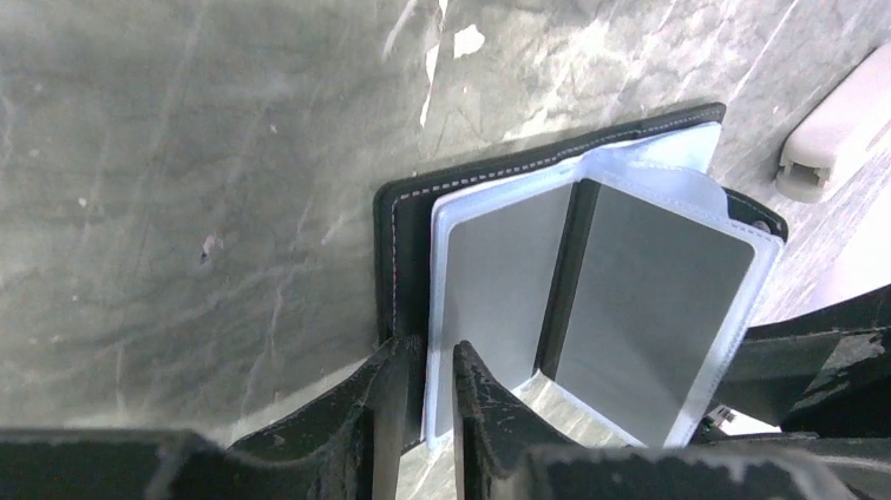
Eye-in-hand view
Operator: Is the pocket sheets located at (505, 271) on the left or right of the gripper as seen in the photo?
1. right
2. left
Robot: 1
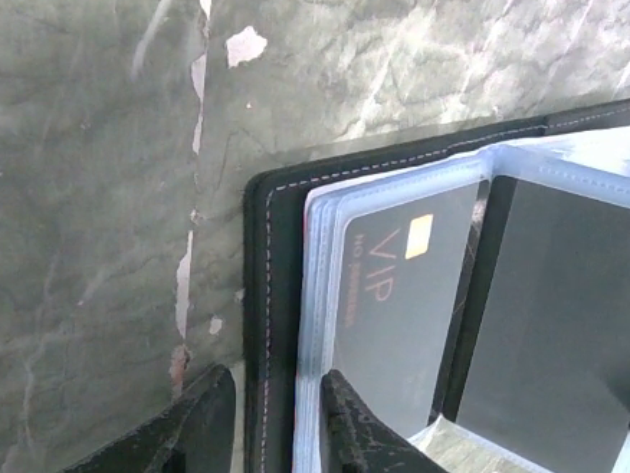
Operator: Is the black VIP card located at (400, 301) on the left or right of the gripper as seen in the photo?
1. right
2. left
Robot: 1
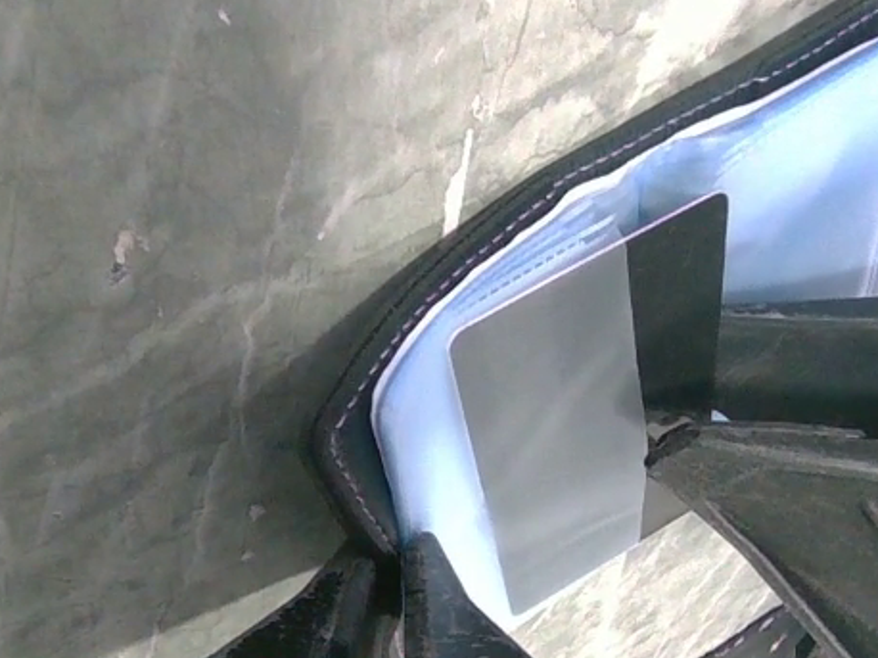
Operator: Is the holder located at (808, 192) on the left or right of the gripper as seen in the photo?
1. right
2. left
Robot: 1
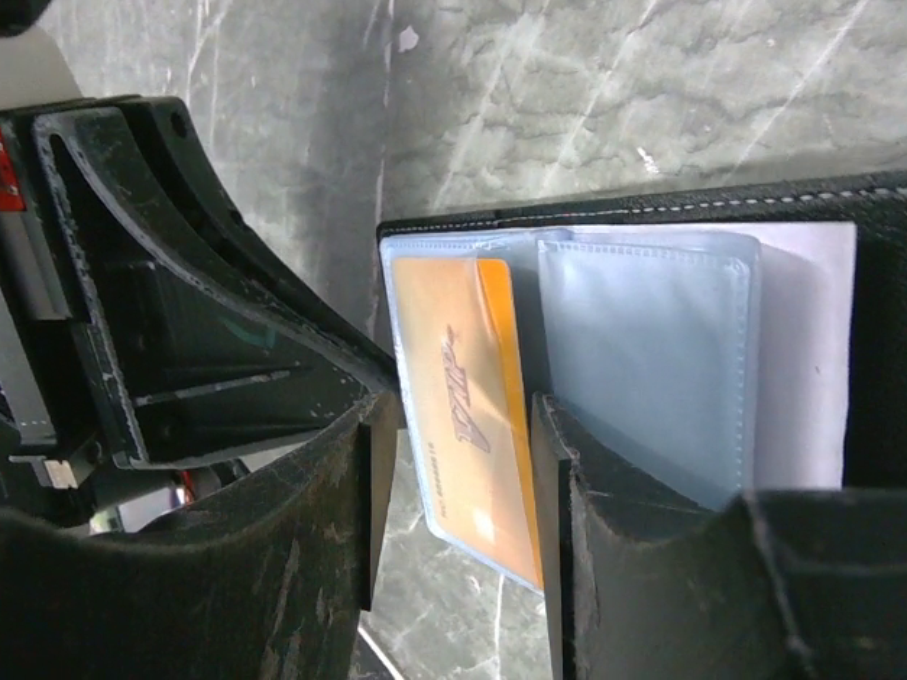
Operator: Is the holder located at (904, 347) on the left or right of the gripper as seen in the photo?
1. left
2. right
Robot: 2
